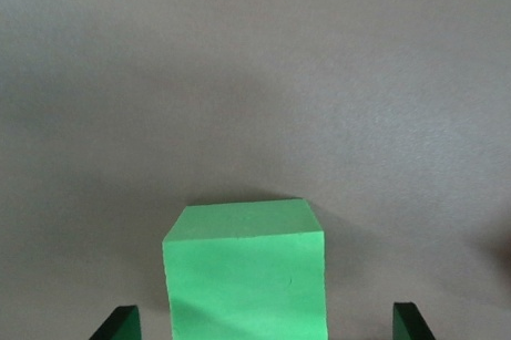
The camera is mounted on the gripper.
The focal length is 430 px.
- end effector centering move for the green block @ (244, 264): Left 0.9 centimetres, then up 1.8 centimetres
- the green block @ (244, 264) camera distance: 16.3 centimetres
